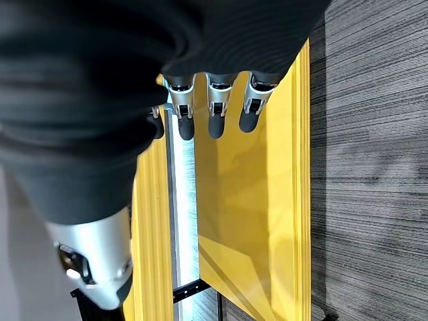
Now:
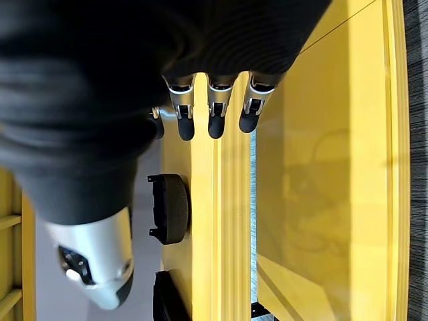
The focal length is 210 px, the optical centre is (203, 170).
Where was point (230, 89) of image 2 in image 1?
on the gripper
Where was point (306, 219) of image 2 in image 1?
[236, 200]
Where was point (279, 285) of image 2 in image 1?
[217, 261]
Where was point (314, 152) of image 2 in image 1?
[240, 139]
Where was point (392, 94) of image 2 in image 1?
[296, 88]
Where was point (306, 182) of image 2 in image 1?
[235, 166]
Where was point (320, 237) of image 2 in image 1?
[247, 214]
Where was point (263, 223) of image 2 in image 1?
[202, 206]
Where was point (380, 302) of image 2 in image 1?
[290, 263]
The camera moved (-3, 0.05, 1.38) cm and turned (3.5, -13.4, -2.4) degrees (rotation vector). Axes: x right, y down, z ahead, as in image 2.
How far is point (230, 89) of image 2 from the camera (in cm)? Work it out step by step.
Match in image 1: it moves with the camera, so can't triangulate
Depth ~ 13.3 cm
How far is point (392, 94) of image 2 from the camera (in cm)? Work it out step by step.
Match in image 1: (296, 88)
Lens distortion: small
With the camera's turn undone = (296, 88) rotated by (-3.5, 13.4, 2.4) degrees = (363, 97)
Disparity in x = 363 - 392 = -29 px
Pixels from centre = 363 - 203 = 160 px
Depth = (focal length * move right - pixels from centre * move ahead) / disparity = (210 * (-3) - 160 * 1.38) / (-29) = (-630 - 220.8) / (-29) = -850.8 / (-29) = 29.3 cm
